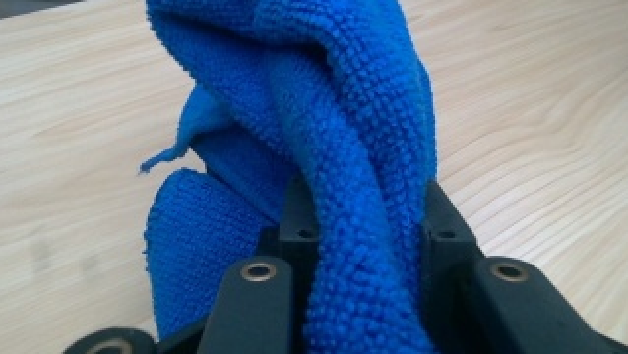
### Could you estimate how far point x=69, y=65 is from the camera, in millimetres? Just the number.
329

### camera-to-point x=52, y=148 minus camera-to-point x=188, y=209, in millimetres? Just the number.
109

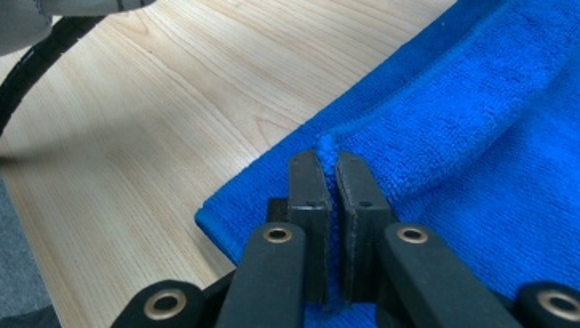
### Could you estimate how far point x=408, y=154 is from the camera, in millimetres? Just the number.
112

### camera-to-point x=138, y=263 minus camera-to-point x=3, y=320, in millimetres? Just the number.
-111

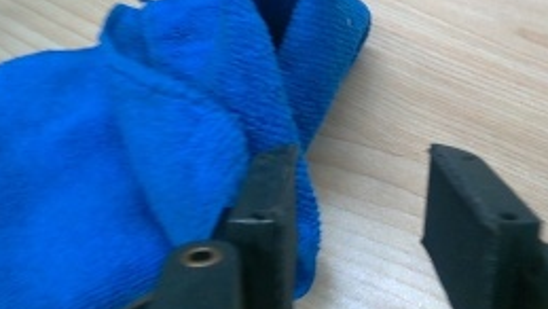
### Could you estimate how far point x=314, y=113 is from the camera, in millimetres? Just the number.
172

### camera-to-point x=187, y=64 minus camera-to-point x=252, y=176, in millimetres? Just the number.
102

